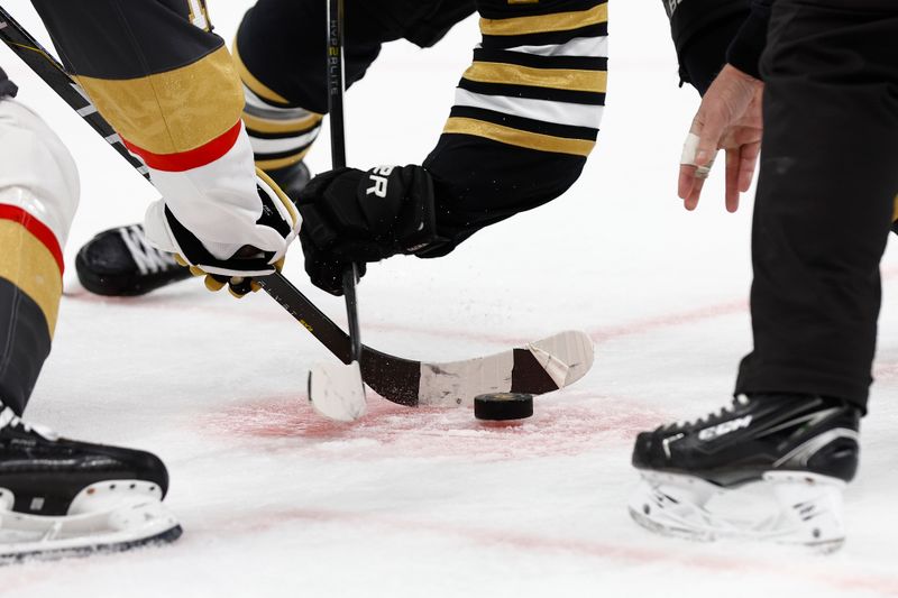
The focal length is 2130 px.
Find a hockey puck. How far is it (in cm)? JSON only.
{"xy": [503, 406], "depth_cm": 264.1}
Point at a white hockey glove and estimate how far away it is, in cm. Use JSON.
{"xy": [223, 226], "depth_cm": 256.0}
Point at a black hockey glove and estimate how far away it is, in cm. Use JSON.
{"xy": [364, 219], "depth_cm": 283.0}
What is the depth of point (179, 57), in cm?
236.2
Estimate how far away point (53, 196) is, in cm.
235.1
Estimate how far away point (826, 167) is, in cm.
209.8
